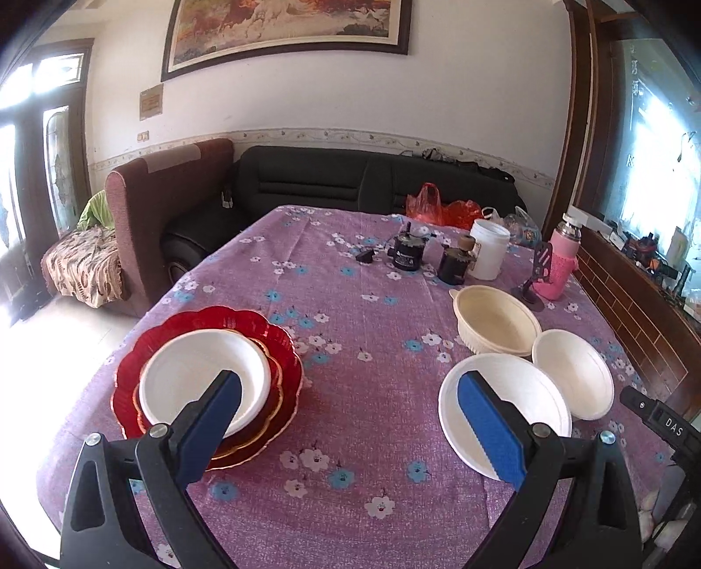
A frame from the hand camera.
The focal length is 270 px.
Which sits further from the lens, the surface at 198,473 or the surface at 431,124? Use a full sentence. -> Between the surface at 198,473 and the surface at 431,124, the one that lies farther from the camera is the surface at 431,124.
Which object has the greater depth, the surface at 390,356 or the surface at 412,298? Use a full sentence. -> Of the surface at 390,356 and the surface at 412,298, the one sitting further away is the surface at 412,298.
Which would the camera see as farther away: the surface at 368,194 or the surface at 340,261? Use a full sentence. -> Checking the surface at 368,194 against the surface at 340,261, the farther from the camera turns out to be the surface at 368,194.
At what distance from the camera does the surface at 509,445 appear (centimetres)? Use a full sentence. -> The camera is separated from the surface at 509,445 by 6.3 centimetres.
